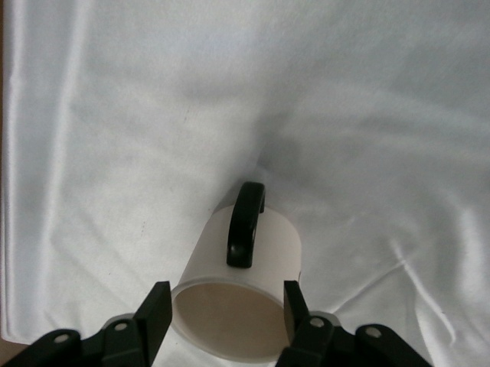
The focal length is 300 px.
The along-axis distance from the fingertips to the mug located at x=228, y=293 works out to 5.5 cm.
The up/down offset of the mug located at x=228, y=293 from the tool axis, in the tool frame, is 2.9 cm down.
